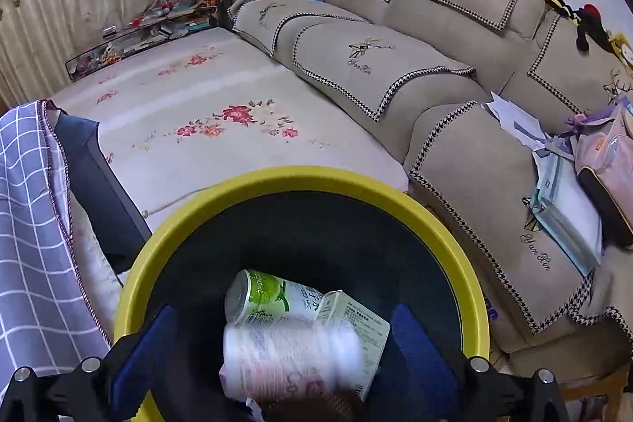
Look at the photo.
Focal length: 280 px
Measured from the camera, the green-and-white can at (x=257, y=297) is 23 centimetres away.
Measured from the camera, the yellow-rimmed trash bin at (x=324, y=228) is 23 centimetres away.
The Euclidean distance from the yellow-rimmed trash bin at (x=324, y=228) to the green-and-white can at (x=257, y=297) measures 8 centimetres.
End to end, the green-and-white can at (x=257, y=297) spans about 9 centimetres.
